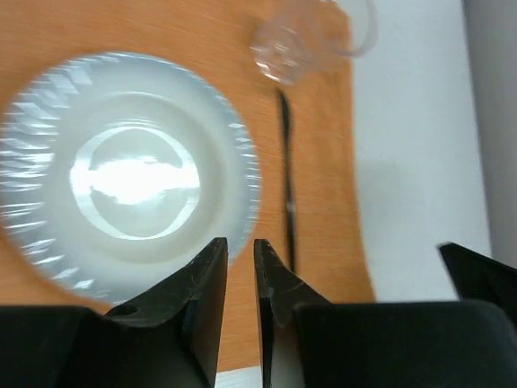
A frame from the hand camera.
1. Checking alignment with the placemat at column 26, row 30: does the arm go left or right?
left
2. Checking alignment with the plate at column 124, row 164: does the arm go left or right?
left
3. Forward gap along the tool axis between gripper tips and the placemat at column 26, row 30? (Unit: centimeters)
17.5
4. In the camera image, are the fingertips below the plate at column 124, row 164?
yes
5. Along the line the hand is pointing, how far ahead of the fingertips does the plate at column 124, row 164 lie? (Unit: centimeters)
11.2
